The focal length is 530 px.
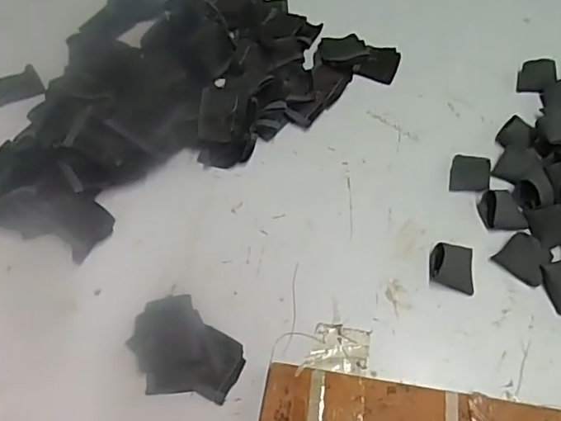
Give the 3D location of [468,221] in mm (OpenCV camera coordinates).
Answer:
(176, 10, 495)

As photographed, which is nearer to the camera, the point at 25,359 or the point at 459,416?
the point at 459,416

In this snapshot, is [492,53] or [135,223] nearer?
[135,223]

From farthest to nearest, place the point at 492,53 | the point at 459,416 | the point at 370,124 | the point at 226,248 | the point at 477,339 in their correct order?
the point at 492,53 > the point at 370,124 > the point at 226,248 > the point at 477,339 > the point at 459,416

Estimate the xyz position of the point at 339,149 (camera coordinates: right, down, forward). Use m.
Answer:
(0.061, -0.064, 0.551)

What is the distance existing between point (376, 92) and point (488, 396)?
0.34 metres

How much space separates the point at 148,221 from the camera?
1.664 ft

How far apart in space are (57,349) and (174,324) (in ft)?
0.33

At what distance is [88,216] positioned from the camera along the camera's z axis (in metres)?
0.50

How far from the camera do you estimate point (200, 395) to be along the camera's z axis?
41.3 cm

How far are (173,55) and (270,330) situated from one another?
0.32m

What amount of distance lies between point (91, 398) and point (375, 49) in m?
0.47

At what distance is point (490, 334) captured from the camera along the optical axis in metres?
0.43

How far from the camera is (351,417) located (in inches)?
15.36

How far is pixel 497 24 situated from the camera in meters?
0.66

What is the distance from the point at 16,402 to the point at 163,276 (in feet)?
0.48

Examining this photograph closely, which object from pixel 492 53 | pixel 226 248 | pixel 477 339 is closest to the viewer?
pixel 477 339

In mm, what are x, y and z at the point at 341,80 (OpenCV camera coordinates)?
(67, -144, 589)

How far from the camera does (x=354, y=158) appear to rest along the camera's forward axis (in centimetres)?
54.4

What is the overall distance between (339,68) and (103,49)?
0.918 feet

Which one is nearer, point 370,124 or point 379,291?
point 379,291

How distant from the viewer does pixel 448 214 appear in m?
0.50

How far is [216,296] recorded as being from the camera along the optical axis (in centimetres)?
46.0
